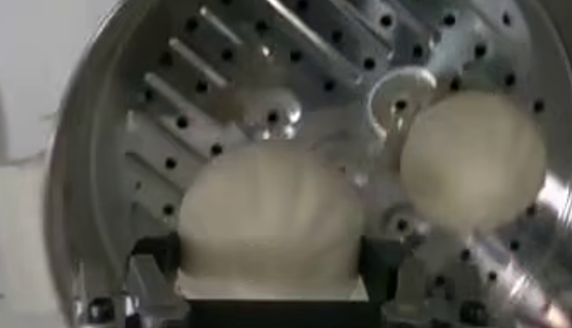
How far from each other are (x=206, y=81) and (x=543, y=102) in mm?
194

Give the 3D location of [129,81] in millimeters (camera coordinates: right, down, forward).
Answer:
(-86, -45, 301)

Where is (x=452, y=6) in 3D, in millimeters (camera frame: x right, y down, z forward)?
(91, -87, 310)

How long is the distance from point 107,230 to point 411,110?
18.8 centimetres

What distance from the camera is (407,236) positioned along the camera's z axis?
13.73 inches

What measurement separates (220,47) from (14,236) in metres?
0.142

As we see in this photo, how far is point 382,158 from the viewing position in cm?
33.3

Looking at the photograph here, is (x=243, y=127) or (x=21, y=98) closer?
(x=243, y=127)

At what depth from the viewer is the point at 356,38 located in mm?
309

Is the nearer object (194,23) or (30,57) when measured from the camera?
(194,23)

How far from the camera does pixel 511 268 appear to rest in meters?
0.361

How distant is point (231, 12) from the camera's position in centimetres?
29.6

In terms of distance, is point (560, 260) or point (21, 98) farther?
point (21, 98)

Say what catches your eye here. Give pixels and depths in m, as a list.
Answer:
- perforated floor (253,54): 0.305 m

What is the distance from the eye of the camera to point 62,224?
25.7cm

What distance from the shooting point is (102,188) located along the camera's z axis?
1.029 ft

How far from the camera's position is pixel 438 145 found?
30.2 centimetres

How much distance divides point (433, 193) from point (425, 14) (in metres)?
0.097
